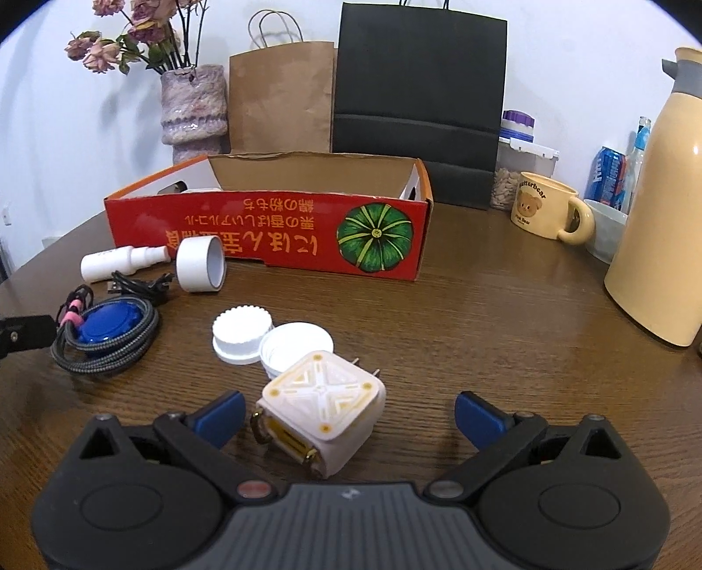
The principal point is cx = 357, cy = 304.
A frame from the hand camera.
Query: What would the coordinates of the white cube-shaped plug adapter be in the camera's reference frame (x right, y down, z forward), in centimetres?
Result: (-1.3, 3.7, 12.5)
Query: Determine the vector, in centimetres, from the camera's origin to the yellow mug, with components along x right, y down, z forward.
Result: (26.6, -14.9, 37.9)
